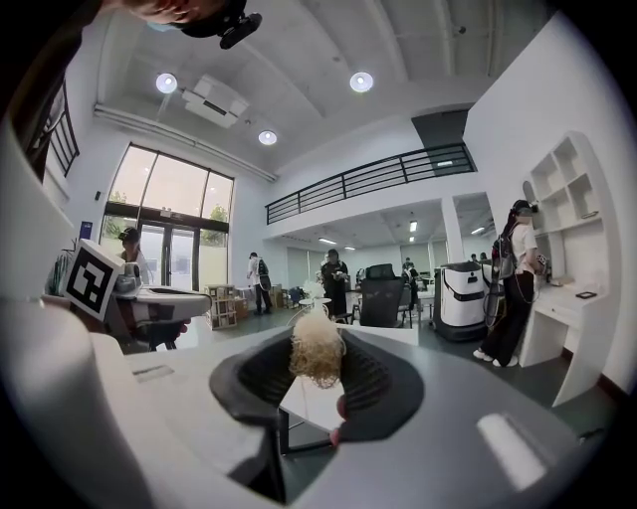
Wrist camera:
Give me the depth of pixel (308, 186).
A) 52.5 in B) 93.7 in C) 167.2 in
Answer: C) 167.2 in
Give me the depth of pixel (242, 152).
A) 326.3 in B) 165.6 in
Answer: B) 165.6 in
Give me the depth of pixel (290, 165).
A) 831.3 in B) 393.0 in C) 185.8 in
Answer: C) 185.8 in
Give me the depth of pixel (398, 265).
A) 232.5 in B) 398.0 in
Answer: A) 232.5 in
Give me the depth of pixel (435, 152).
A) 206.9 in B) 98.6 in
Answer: B) 98.6 in
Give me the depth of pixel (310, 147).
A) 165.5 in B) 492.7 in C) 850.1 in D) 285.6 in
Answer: A) 165.5 in
